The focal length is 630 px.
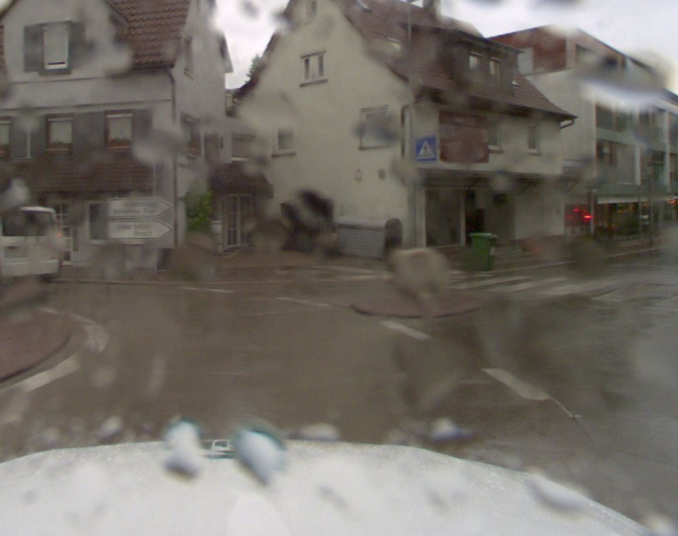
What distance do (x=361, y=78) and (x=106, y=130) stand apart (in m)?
9.12

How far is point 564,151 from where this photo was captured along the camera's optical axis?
115 ft

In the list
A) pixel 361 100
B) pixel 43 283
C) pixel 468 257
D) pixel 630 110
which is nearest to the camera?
pixel 43 283

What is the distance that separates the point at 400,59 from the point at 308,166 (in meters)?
5.00

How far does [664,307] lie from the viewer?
39.4 ft

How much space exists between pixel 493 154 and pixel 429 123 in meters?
4.32

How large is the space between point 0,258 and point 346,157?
1364 cm

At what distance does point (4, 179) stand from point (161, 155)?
15.5 ft

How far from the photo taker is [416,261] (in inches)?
808

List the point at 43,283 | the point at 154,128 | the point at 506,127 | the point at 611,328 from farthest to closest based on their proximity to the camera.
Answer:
the point at 506,127 > the point at 154,128 > the point at 43,283 > the point at 611,328

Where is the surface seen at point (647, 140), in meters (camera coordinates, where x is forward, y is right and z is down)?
(42.25, 18.22, -7.88)

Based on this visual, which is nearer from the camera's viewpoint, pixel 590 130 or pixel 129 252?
pixel 129 252

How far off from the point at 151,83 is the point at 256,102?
866cm

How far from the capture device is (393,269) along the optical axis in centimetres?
1837

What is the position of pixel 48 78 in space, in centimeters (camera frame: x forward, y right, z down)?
(1676, -846, -541)

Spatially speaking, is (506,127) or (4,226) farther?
(506,127)

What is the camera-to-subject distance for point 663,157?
154 ft

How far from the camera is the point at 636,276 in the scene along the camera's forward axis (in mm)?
17935

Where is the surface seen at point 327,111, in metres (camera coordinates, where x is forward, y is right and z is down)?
(22.77, -0.51, -5.59)

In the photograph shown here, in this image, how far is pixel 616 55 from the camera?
43.9 m

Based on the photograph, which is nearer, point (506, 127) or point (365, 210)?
point (365, 210)

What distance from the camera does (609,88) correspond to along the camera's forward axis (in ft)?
122

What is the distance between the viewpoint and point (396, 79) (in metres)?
20.8
